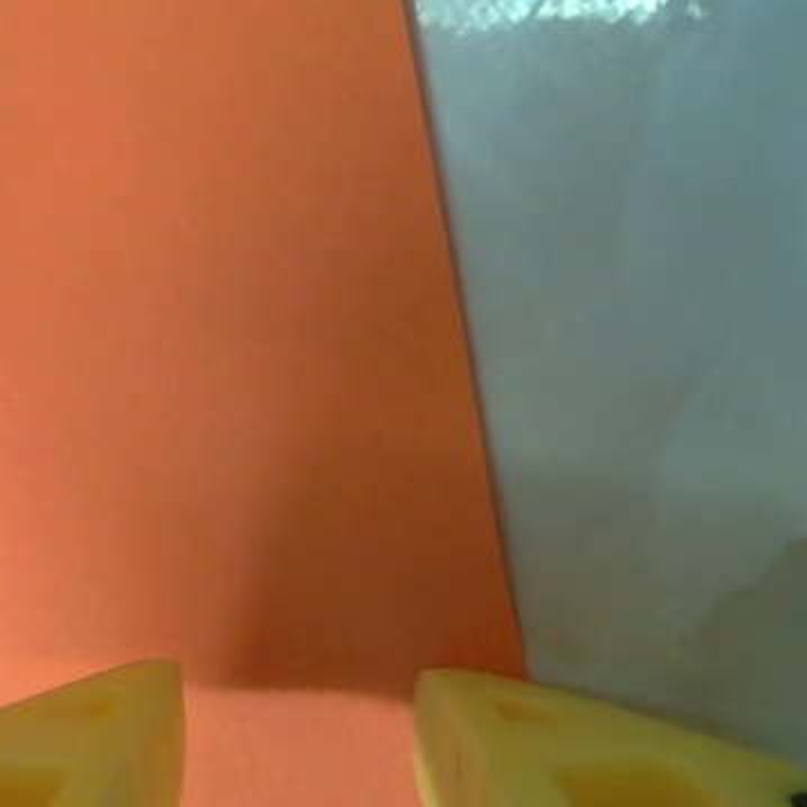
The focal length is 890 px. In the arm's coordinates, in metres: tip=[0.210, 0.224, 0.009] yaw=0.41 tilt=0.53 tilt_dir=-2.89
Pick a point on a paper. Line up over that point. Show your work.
Paper: at (82, 223)
Where the gripper would land: (313, 700)
Gap right in the image ~ -0.024 m
Gap up in the image ~ 0.050 m
Image right, in the arm's axes = (cos(yaw), sin(yaw)) = (cos(0.41), sin(0.41)) = (0.917, 0.399)
Image up, in the arm's axes = (-sin(yaw), cos(yaw)) = (-0.399, 0.917)
Move = gap right * image right + gap up * image up = -0.024 * (0.917, 0.399) + 0.050 * (-0.399, 0.917) = (-0.042, 0.036) m
New position = tip + move = (0.210, 0.224) + (-0.042, 0.036) = (0.168, 0.260) m
Length of the move = sqrt((-0.042)**2 + 0.036**2) = 0.055 m
Lined up before the move (within 0.02 m)? 0.055 >= 0.02, so no
